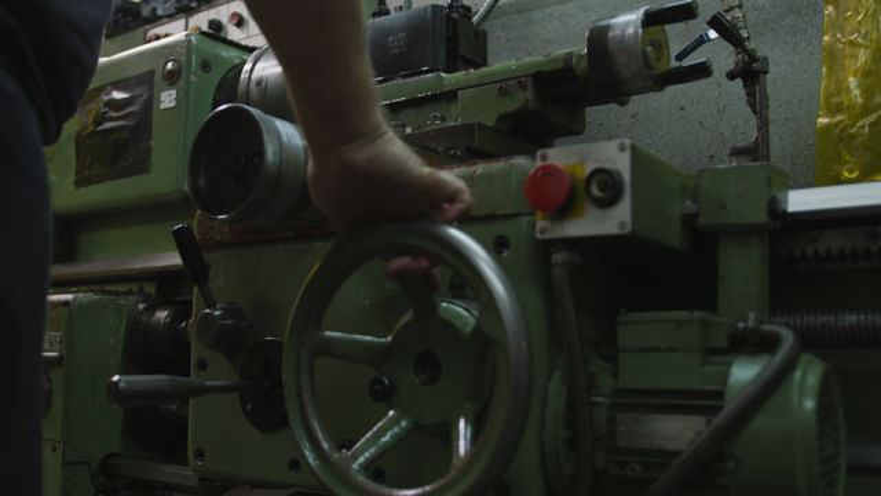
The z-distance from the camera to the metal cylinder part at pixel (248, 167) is 1064 mm.
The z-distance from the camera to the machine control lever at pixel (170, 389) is 1045 mm.
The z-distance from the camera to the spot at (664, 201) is 1003 mm.
